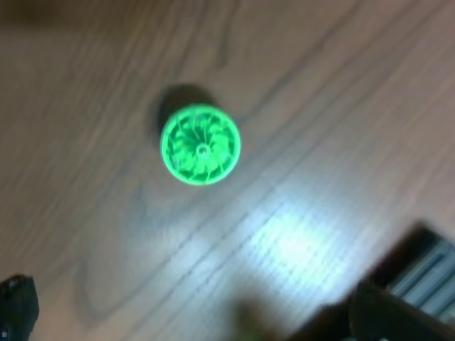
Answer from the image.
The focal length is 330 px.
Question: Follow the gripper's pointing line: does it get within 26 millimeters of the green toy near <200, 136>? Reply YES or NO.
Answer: YES

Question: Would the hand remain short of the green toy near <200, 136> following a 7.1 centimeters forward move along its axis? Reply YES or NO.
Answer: YES

